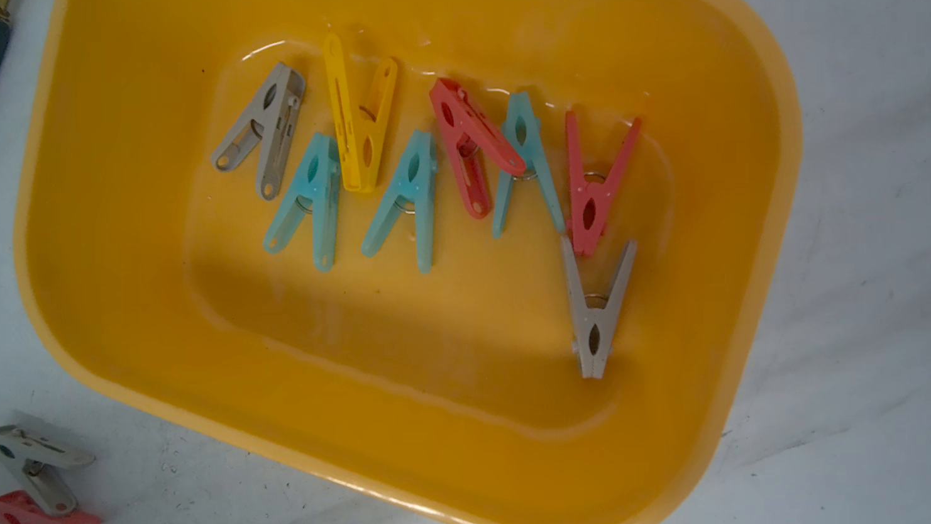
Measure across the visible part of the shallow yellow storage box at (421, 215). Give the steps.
Actual size ≈ 24.7 cm
Edges: (31, 126), (766, 295)
Apparent size = √((766 − 31)² + (295 − 126)²) = 754 px
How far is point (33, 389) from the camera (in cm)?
22.6
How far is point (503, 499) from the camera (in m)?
0.144
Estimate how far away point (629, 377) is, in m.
0.183
